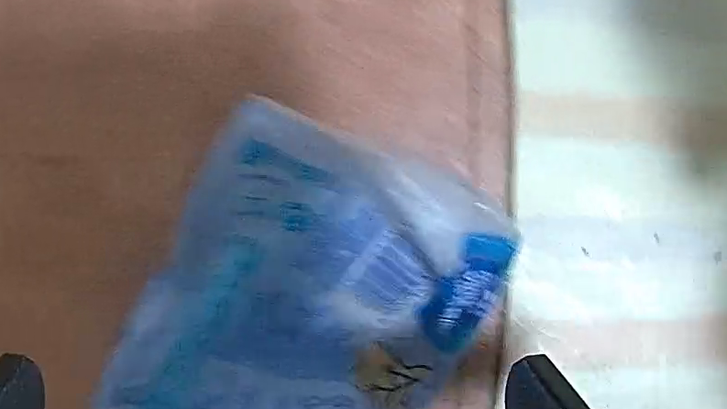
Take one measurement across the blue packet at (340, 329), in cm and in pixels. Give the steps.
True size ~ 8.7 cm
Edge pixels: (173, 249), (446, 380)
Apparent size = sqrt((446 - 173)**2 + (380 - 249)**2) = 303 px
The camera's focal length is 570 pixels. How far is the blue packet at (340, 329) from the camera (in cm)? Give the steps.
Distance from the camera = focal length * true size / apparent size = 570 * 8.7 / 303 = 16.4 cm
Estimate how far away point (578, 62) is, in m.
0.159
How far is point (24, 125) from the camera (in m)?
0.182
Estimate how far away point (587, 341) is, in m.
0.155
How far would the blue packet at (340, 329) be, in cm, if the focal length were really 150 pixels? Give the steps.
Distance from the camera = focal length * true size / apparent size = 150 * 8.7 / 303 = 4.3 cm
